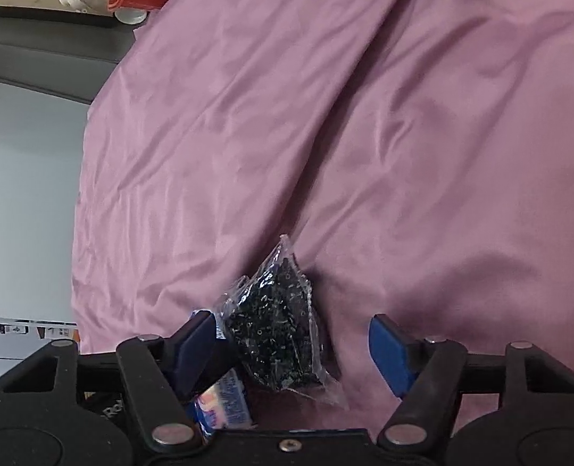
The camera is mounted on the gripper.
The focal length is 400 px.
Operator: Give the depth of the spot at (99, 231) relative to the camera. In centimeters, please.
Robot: approx. 49.9 cm
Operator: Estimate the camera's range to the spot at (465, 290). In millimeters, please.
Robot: approx. 139 mm
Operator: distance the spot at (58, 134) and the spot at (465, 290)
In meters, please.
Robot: approx. 1.691 m
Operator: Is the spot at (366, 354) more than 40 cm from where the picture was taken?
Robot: no
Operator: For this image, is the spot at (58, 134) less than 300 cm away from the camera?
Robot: yes
